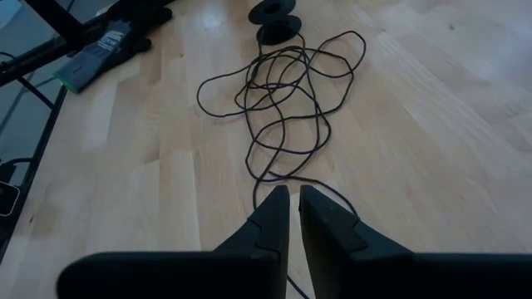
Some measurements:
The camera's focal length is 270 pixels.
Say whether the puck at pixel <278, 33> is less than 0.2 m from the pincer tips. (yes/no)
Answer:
no
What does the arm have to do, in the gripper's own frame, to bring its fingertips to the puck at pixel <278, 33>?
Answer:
0.003 m right, 0.077 m up and 0.320 m forward
